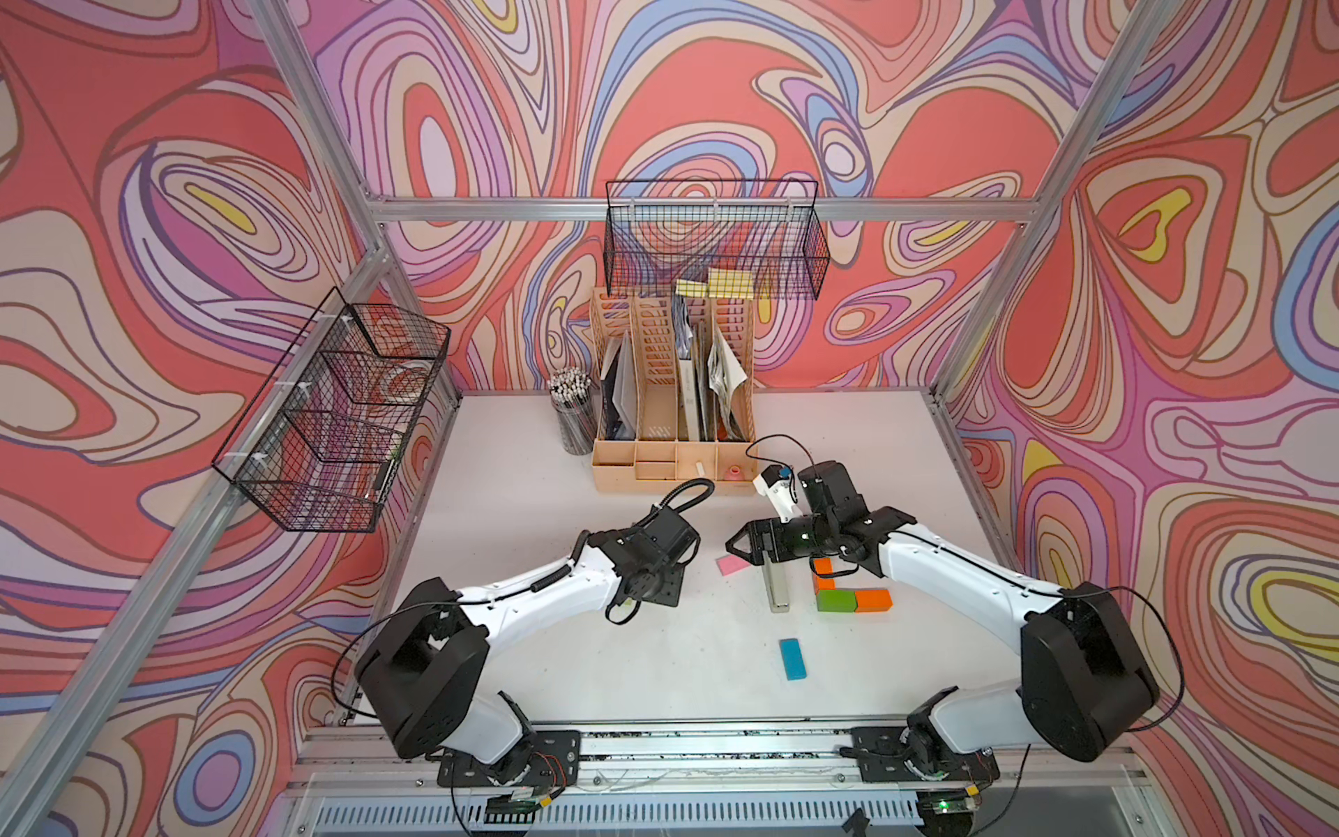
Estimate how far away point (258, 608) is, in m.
0.689
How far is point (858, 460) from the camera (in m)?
1.118
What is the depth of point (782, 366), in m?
1.222
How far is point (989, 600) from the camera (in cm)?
49.1
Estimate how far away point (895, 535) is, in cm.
60.7
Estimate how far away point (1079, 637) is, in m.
0.486
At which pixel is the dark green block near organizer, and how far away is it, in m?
(835, 600), 0.913 m
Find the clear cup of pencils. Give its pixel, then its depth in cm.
(574, 395), 97.7 cm
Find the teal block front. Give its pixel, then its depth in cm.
(793, 663), 83.2 cm
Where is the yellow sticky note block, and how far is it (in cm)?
(720, 285), 84.4 cm
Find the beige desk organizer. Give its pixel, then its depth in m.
(678, 372), 0.880 m
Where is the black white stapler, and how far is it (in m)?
(777, 578), 0.898 m
